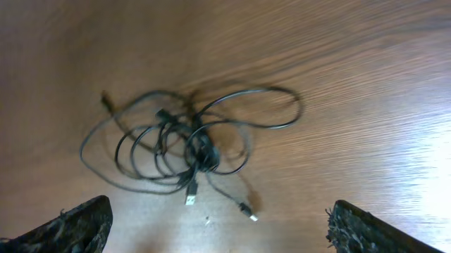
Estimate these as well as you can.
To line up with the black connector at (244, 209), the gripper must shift right.
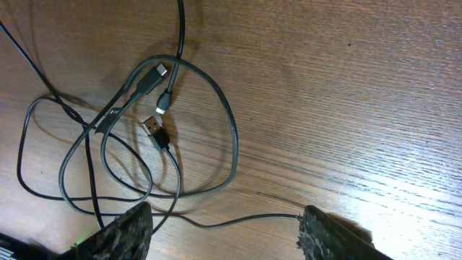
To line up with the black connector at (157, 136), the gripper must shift left.
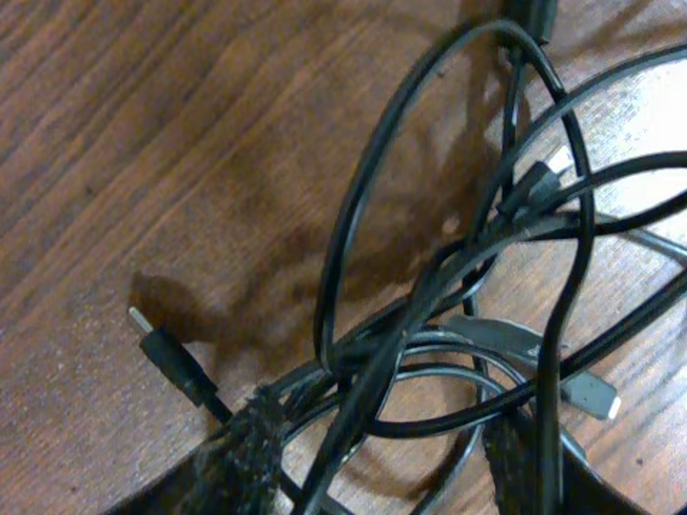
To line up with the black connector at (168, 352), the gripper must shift left.
